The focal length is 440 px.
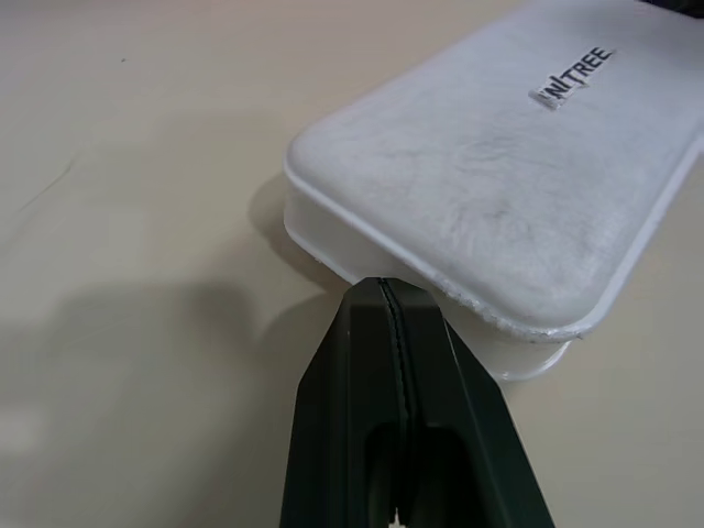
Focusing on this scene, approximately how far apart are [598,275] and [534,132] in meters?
0.05

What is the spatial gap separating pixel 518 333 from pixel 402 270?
0.03 m

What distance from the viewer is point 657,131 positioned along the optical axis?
132 mm

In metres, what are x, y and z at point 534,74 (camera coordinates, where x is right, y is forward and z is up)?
(0.061, 0.144, 0.064)

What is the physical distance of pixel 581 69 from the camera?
5.86 inches

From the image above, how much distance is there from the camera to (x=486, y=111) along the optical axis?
12.7 centimetres

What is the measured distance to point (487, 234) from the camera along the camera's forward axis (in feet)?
0.31

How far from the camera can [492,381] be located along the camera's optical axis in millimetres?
66

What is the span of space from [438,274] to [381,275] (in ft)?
0.06

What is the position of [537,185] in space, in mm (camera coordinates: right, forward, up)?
(46, 108, 20)

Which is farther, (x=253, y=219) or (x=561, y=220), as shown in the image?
(x=253, y=219)

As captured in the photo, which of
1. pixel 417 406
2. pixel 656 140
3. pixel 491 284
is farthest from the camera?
pixel 656 140

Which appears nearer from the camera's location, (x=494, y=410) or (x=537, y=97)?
(x=494, y=410)

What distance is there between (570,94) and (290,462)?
5.49 inches

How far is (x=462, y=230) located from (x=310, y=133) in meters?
0.05

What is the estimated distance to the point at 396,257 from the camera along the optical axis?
3.79 inches

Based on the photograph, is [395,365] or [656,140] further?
[656,140]

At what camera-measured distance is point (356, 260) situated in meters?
0.11

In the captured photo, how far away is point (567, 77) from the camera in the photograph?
145 millimetres

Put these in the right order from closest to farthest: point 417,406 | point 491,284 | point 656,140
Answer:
point 417,406, point 491,284, point 656,140

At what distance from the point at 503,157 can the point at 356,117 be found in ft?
0.13

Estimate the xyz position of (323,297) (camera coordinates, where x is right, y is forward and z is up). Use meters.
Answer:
(-0.008, 0.127, -0.009)

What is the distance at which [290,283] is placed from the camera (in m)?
0.13
